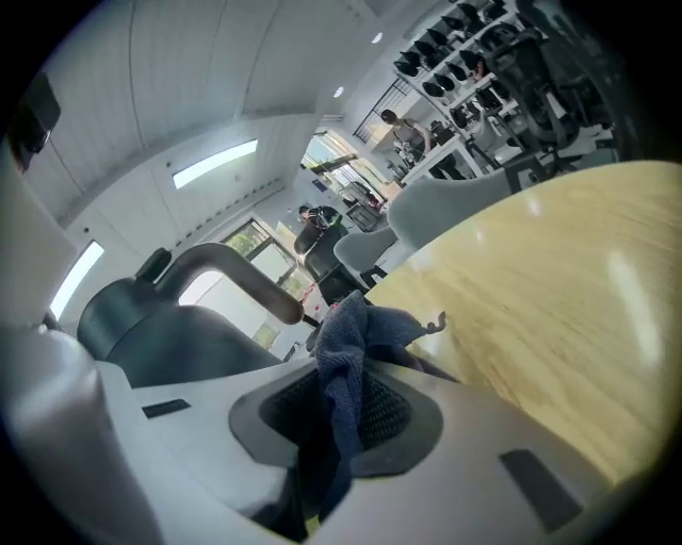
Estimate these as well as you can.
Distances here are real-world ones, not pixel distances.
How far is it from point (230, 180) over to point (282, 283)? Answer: Roughly 2.30 m
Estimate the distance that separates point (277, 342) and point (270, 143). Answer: Roughly 3.64 m
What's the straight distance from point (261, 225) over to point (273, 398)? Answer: Roughly 3.93 m
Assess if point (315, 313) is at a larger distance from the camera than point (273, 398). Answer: Yes
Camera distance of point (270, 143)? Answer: Roughly 2.30 m
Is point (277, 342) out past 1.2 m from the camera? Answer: Yes
